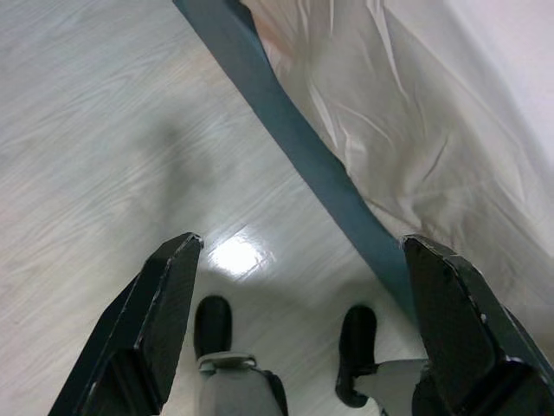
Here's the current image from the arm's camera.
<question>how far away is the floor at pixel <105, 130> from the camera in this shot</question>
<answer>about 0.652 m</answer>
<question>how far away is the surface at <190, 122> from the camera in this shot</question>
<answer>about 0.672 m</answer>
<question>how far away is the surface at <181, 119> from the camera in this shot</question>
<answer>about 0.671 m</answer>
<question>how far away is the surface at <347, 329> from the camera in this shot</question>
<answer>about 0.650 m</answer>
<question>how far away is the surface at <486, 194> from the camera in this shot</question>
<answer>about 0.293 m</answer>
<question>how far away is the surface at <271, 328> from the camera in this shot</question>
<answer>about 0.642 m</answer>
